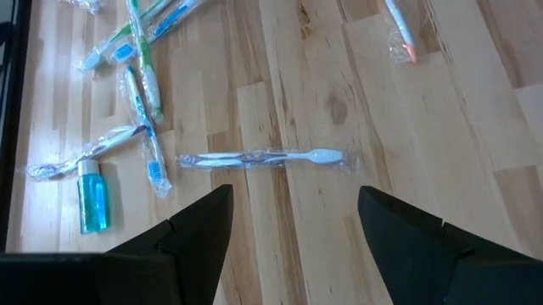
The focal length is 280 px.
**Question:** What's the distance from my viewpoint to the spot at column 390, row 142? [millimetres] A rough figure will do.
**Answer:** 267

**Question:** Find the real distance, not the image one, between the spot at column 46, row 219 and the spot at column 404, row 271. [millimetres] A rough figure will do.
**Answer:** 454

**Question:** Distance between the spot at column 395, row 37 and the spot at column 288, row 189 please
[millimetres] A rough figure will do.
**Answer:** 197

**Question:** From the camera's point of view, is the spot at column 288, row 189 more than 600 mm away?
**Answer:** no

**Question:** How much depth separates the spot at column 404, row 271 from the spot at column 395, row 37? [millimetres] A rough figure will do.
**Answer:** 213

